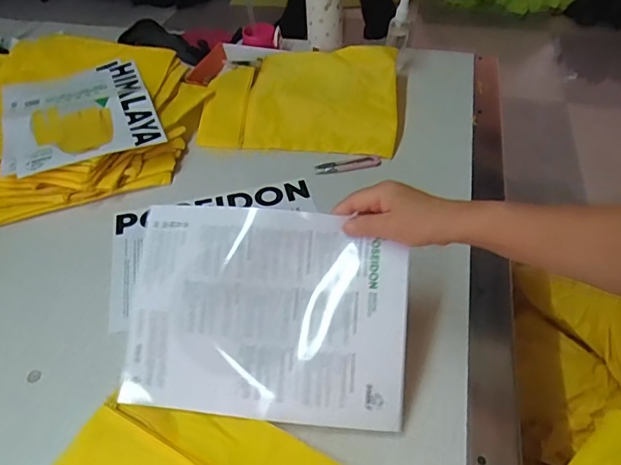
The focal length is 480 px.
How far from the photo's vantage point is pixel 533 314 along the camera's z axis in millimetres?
1121

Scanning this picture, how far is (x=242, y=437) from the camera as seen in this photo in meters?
0.471

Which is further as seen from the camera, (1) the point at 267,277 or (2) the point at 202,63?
(2) the point at 202,63

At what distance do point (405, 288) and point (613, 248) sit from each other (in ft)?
0.580

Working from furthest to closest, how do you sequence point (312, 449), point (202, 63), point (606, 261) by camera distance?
point (202, 63) > point (312, 449) > point (606, 261)

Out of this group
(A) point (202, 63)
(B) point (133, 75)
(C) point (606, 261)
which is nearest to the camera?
(C) point (606, 261)

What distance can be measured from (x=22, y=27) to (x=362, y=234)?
3.547 ft

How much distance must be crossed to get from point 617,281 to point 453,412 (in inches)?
7.94

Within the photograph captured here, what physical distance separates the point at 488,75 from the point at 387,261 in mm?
651

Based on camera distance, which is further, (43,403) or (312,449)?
(43,403)

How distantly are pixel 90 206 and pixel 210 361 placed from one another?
36.0 cm

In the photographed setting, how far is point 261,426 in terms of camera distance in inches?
18.57

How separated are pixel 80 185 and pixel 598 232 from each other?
64.5 cm

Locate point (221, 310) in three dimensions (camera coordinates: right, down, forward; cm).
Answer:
(-9.0, 7.9, 49.3)

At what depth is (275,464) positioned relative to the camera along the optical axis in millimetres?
450

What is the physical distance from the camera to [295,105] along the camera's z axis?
806mm

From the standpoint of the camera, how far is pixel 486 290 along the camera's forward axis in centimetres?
58.6

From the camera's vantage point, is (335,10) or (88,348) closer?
(88,348)

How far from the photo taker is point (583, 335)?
1062mm

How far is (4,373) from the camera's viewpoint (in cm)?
53.5

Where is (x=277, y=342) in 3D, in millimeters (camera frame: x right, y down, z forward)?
(-33, 110, 485)

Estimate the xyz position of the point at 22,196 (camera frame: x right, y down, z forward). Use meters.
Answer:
(-0.418, -0.052, 0.703)

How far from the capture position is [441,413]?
48.7 cm
